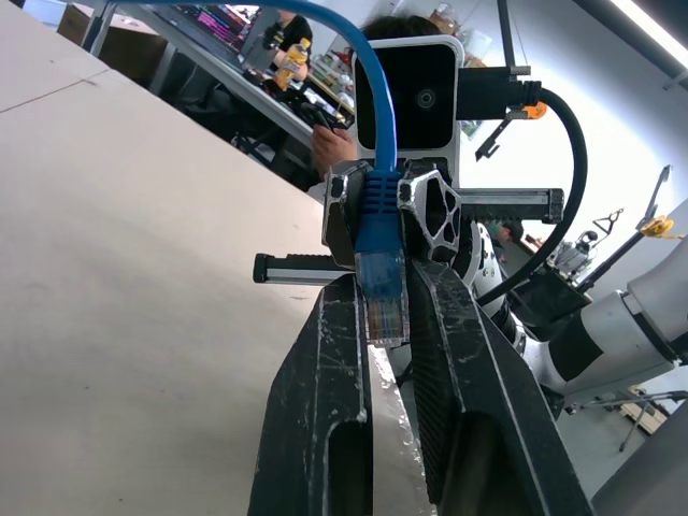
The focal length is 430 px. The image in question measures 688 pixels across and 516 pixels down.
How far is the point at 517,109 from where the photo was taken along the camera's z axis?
177 mm

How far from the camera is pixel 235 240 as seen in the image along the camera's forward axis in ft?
1.250

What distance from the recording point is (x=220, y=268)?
13.00 inches

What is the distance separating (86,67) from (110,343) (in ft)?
1.352

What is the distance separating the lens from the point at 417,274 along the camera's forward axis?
0.290ft

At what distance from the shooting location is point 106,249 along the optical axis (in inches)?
10.46

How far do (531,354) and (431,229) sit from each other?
0.902ft

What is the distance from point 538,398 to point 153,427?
0.186m

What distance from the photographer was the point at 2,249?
0.216m

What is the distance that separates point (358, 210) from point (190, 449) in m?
0.160

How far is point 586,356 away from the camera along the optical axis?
1.066 feet

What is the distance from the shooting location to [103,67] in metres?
0.513

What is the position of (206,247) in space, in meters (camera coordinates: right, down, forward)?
(-0.110, -0.009, 0.340)

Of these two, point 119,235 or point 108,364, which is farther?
point 119,235

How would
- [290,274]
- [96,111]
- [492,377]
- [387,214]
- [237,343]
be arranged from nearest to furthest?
[492,377]
[387,214]
[290,274]
[237,343]
[96,111]

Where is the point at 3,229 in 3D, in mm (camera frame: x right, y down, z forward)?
(-183, -16, 226)

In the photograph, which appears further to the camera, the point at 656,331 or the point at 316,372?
the point at 656,331

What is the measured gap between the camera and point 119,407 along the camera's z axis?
0.625 ft

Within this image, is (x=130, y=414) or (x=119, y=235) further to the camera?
(x=119, y=235)

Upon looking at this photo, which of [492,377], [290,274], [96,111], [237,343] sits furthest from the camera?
[96,111]

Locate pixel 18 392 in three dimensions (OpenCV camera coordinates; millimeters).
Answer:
(-131, 54, 169)

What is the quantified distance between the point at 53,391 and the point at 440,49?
0.217 metres

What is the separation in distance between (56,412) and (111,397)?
0.023 m
